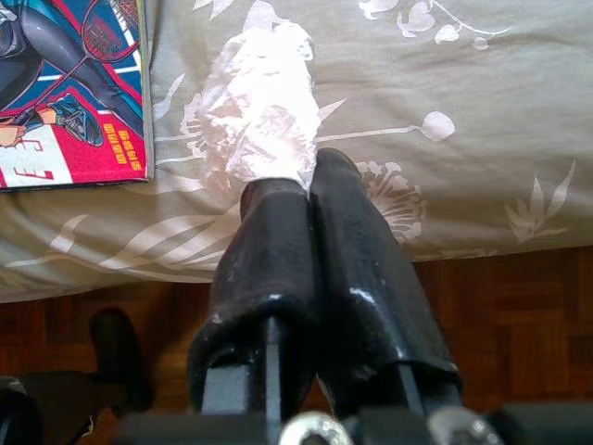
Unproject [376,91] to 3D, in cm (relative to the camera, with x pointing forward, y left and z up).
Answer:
(25.5, -5.4, 8.7)

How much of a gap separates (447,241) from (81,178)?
27.5 cm

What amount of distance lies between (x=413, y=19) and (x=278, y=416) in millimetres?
270

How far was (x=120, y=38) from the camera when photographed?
24.6cm

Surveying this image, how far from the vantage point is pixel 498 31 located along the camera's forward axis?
0.826ft

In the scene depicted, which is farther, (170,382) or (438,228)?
(170,382)

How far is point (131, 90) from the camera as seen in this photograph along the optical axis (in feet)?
0.810

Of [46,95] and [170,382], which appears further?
[170,382]

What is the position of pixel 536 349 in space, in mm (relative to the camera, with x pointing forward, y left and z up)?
(741, -481, -265)

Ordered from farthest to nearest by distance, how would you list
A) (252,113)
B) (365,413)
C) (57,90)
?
(57,90) > (252,113) > (365,413)

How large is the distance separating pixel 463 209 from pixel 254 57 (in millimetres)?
228

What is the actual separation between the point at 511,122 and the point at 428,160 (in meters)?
0.062

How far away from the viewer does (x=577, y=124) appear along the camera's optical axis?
0.833 feet

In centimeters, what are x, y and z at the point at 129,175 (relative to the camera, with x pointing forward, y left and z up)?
(25.0, 11.4, 2.8)

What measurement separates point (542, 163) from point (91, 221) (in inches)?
12.91

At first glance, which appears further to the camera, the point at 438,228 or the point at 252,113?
the point at 438,228

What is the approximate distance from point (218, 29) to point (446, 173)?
0.621 ft

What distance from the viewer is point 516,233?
298 mm

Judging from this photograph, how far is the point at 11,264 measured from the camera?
0.278 meters

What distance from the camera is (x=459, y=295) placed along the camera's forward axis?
2.445ft

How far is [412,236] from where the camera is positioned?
28.8cm

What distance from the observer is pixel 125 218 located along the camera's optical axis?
26.9 cm

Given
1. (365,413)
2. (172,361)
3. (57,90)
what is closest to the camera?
(365,413)
